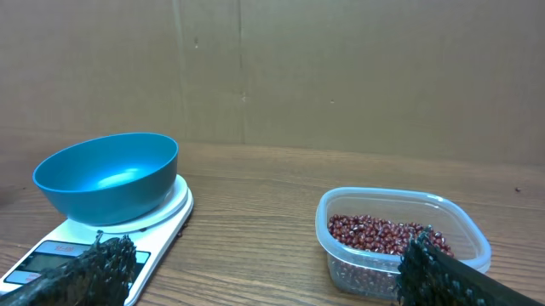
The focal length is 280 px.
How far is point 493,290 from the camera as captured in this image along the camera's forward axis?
0.061 metres

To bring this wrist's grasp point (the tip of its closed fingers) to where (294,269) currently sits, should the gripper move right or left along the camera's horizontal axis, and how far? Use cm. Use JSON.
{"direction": "right", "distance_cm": 2.8}

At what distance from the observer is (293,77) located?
572 millimetres

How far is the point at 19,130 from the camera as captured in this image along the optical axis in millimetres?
754

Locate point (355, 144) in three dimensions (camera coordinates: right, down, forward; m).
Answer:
(0.186, -0.015, 0.603)

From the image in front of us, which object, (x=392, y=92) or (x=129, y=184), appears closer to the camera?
(x=129, y=184)

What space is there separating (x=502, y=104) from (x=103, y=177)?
70.7 centimetres

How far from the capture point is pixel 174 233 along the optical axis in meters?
0.351

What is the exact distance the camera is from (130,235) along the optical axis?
0.340m

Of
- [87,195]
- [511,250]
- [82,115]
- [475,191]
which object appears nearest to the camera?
[87,195]

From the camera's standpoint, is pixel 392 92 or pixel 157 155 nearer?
pixel 157 155

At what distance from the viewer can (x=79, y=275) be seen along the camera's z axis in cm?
6.7

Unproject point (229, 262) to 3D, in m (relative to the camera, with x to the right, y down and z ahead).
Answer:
(-0.049, 0.133, 0.331)

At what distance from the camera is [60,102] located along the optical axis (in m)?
0.709

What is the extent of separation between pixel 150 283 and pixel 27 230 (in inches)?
8.82

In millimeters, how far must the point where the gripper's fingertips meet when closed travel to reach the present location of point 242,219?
319

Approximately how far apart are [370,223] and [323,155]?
11.14 inches

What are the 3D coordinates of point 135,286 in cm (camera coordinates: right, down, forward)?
(-13.8, 13.8, 28.2)

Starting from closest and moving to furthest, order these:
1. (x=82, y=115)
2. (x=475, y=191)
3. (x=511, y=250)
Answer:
(x=511, y=250), (x=475, y=191), (x=82, y=115)

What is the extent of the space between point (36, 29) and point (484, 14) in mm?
927

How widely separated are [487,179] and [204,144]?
57.7cm

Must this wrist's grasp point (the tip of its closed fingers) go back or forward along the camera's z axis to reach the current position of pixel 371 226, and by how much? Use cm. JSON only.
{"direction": "forward", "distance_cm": 22.8}

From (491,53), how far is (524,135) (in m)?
0.179

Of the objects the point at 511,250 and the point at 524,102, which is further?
the point at 524,102

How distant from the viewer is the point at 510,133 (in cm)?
53.2

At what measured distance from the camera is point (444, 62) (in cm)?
50.5

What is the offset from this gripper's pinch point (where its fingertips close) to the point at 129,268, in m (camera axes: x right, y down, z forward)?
(-0.047, 0.004, -0.004)
